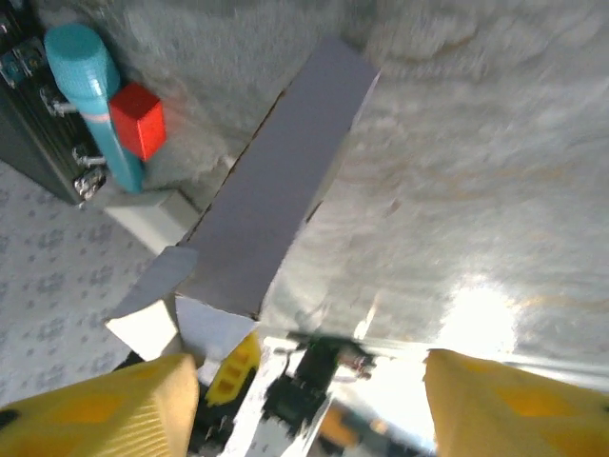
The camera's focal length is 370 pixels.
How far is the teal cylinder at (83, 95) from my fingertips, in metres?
0.288

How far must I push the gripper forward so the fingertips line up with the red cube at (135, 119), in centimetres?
23.6

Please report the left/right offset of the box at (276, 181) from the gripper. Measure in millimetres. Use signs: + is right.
-12

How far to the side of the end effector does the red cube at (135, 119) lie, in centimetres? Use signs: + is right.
-13.6

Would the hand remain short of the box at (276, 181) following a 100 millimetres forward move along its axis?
No

